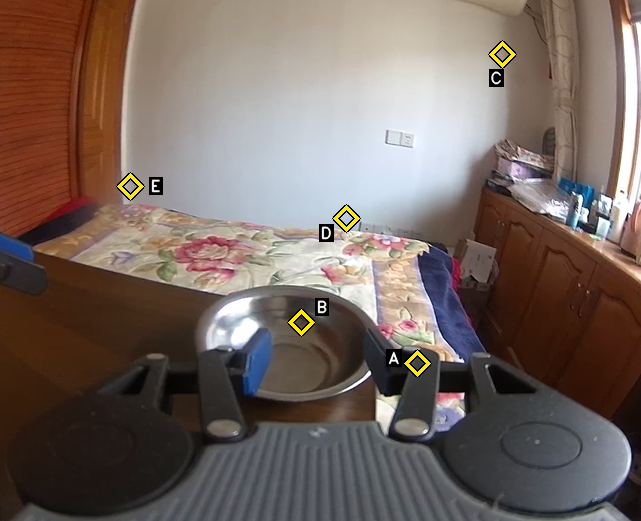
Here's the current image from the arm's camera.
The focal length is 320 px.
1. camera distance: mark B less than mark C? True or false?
True
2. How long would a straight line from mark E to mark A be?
Roughly 2.52 m
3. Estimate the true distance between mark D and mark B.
Roughly 1.80 m
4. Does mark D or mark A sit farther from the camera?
Mark D
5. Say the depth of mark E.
Roughly 2.05 m
